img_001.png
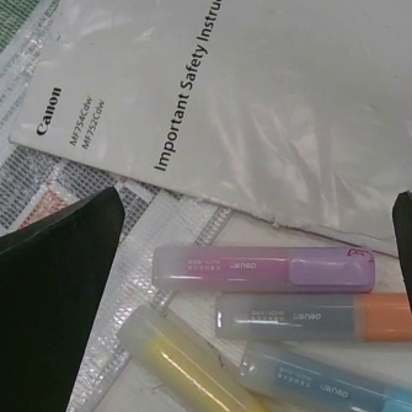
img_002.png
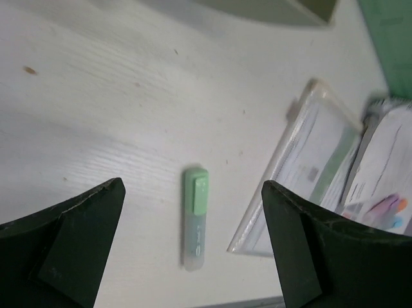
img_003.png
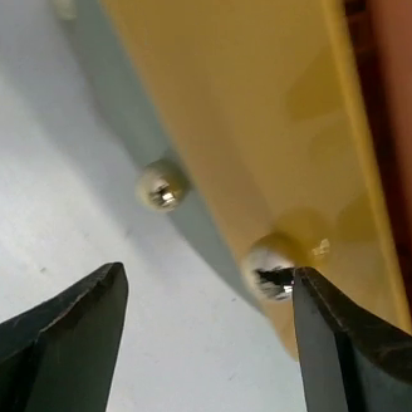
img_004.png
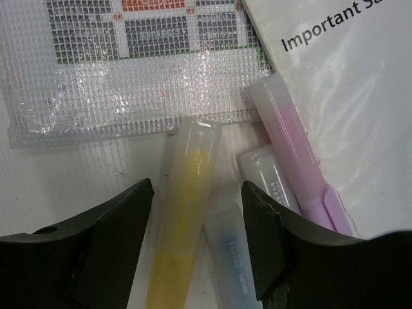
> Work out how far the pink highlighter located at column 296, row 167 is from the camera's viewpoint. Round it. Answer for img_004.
~15 cm
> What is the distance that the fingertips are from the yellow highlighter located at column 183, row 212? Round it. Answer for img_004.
~2 cm
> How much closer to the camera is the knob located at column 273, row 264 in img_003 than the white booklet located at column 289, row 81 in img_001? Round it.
13 cm
